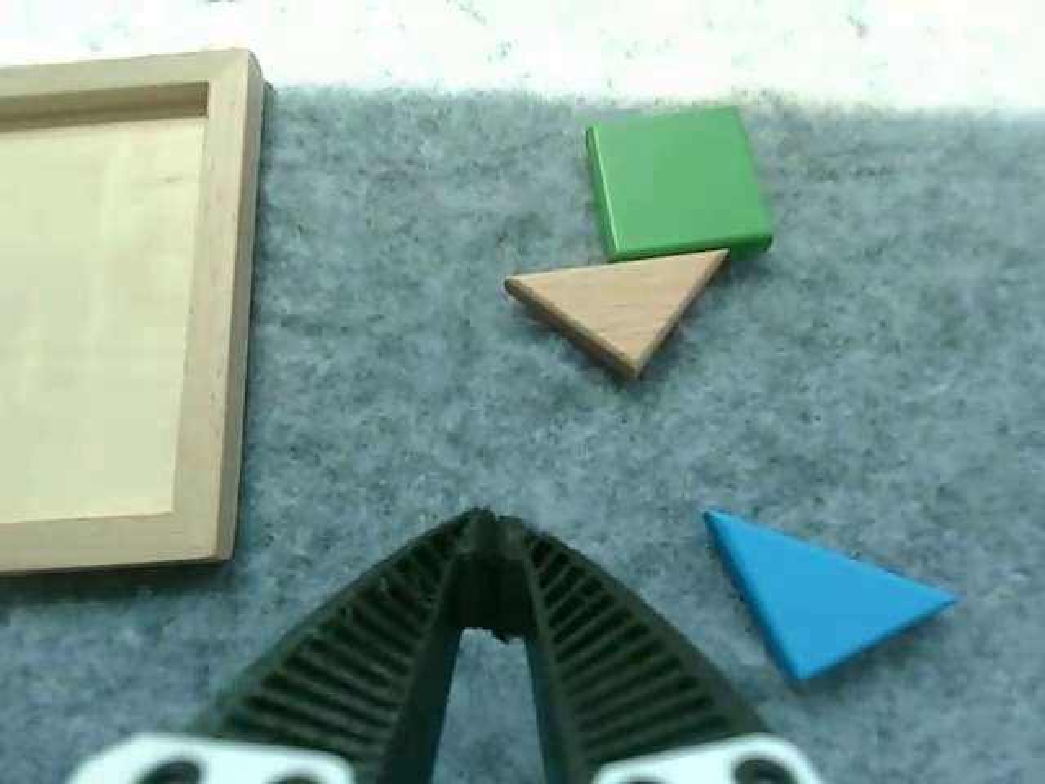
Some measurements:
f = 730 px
Question: I'm about to grab the green square. How wide is it?
[A] 3.5 cm
[B] 2.4 cm
Answer: [A]

Question: From this vantage point, how far off is the tan triangle near (618, 309)?
[A] 15.4 cm
[B] 5.9 cm
[C] 24.8 cm
[D] 9.5 cm
Answer: [A]

Question: Say the depth of the blue triangle near (822, 605).
[A] 6.8 cm
[B] 13.8 cm
Answer: [B]

